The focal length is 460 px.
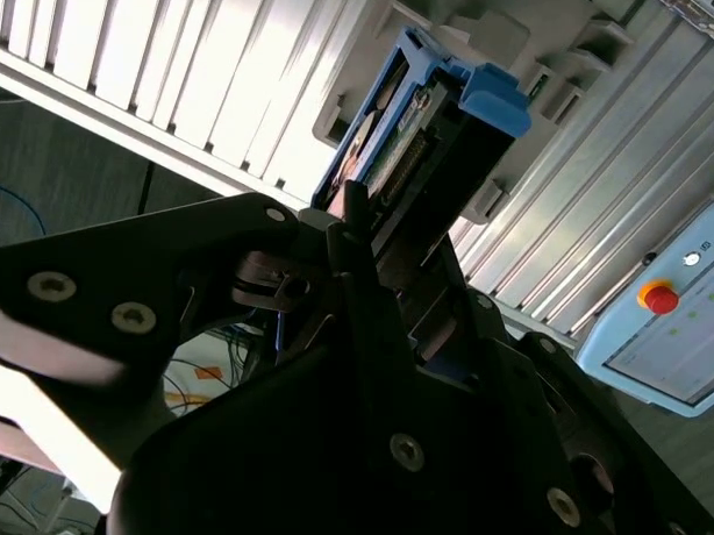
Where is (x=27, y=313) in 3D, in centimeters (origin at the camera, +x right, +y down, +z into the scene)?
(-4.7, 0.7, 6.4)

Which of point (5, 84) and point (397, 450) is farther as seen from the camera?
point (5, 84)

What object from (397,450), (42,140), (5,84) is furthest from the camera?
(42,140)

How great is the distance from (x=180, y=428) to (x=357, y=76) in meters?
0.408

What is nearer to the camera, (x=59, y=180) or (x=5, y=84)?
(x=5, y=84)

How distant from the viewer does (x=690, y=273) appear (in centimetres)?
48.1

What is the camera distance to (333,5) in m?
0.396

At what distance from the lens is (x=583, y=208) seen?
488 millimetres

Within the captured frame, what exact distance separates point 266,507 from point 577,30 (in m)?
0.457

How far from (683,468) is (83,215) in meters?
2.632

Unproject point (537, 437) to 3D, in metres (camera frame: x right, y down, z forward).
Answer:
(0.032, 0.030, 0.082)

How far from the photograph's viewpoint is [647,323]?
51.8cm

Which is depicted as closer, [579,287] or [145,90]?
[145,90]

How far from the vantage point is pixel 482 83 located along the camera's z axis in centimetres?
11.6

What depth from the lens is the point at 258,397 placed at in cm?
7.3

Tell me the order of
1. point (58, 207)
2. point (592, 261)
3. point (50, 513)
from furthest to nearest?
point (50, 513)
point (58, 207)
point (592, 261)

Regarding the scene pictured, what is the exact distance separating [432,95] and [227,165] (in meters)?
0.373

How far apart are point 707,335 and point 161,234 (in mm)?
642

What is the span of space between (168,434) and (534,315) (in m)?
0.557

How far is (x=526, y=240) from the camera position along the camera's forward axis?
0.509 meters

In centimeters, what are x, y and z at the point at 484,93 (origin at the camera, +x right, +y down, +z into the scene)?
(3.2, -4.3, 11.4)

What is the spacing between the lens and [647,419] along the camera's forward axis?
188.4cm

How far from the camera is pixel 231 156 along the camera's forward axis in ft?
1.538
